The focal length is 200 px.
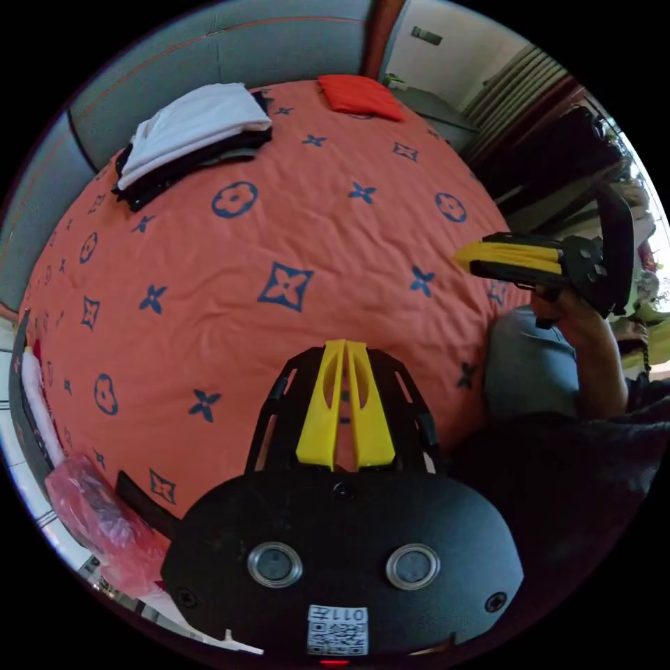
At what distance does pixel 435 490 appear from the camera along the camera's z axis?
44 mm

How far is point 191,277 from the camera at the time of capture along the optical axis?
193mm

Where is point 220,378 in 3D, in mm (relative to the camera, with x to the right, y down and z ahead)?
(-134, 44, 195)

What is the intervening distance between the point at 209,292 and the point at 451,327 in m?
0.315

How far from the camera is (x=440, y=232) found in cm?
25.4

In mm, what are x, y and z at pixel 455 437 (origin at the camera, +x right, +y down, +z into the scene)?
(176, 149, 245)

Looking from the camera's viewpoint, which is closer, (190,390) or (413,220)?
(190,390)

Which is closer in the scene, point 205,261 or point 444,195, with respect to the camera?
point 205,261

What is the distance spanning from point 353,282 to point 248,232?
14.8 cm

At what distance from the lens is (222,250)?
20.3cm

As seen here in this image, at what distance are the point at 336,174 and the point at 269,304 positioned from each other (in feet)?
0.734

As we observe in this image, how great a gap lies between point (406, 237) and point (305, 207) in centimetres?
14.4

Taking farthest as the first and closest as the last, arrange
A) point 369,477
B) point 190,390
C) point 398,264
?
point 398,264
point 190,390
point 369,477

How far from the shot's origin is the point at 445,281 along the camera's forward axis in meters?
0.250

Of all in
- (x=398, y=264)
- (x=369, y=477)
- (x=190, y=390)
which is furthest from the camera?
(x=398, y=264)

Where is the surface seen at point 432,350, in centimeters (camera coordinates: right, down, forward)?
(12.2, 1.4, 24.0)

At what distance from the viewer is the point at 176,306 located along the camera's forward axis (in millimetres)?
188

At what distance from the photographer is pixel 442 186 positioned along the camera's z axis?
10.39 inches

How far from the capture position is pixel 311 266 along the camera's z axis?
8.69 inches

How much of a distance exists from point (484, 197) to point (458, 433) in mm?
478

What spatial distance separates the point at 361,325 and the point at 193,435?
24.7 cm

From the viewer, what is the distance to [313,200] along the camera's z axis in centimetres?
22.6
